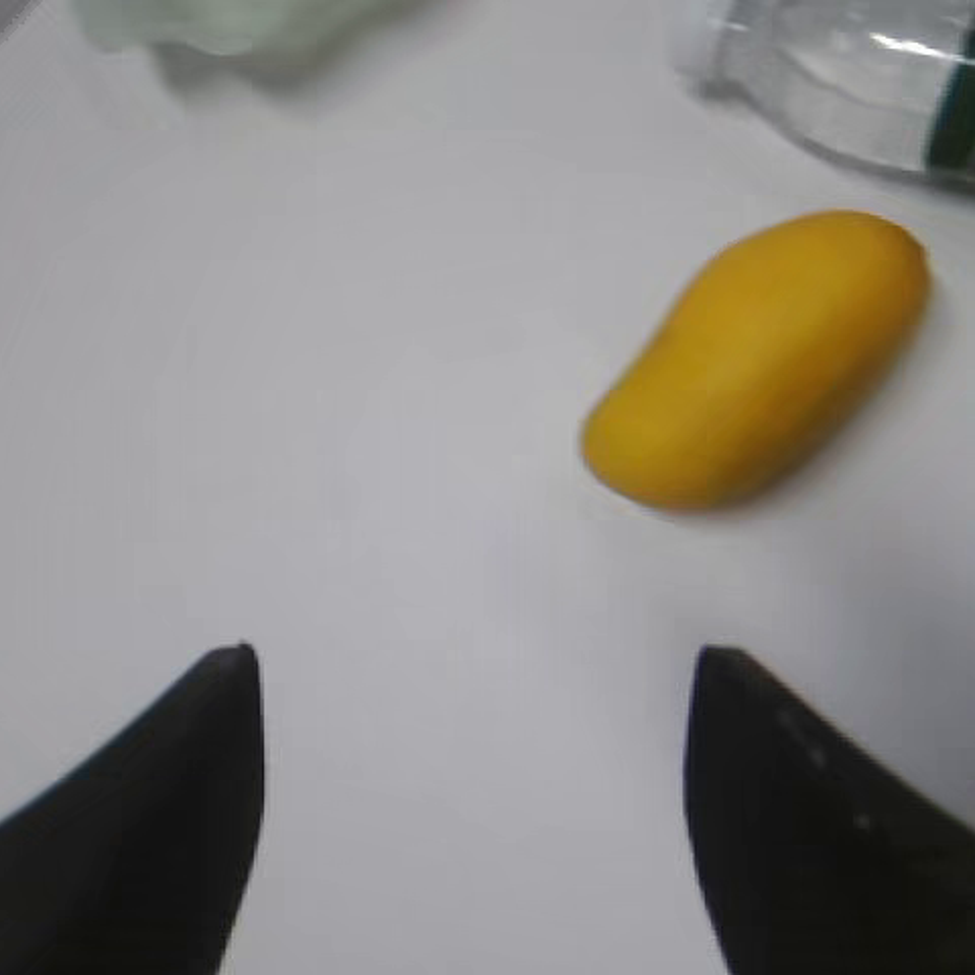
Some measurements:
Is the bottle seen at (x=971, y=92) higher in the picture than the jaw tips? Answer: Yes.
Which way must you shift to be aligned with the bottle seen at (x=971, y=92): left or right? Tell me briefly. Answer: Right, as far as I can tell.
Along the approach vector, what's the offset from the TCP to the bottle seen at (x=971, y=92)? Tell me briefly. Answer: Around 18.8 centimeters forward.
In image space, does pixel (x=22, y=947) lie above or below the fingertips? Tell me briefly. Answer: In the camera image, pixel (x=22, y=947) is below the fingertips.
